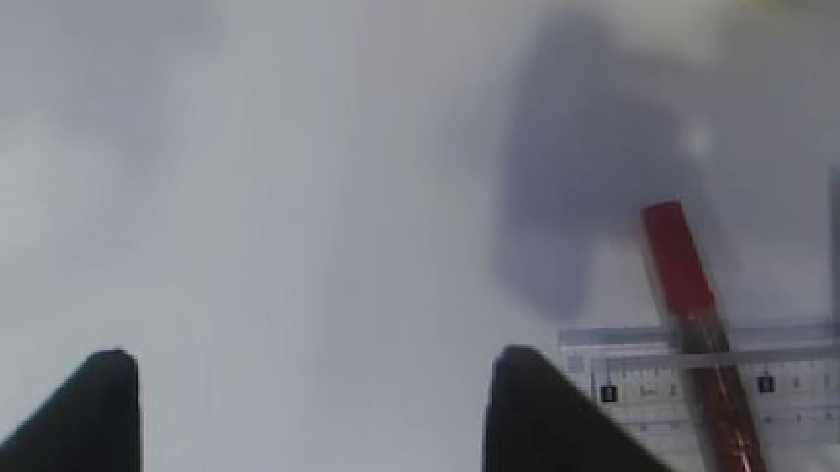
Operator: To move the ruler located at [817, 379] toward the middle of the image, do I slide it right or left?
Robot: left
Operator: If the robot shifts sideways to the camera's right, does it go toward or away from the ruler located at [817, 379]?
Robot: toward
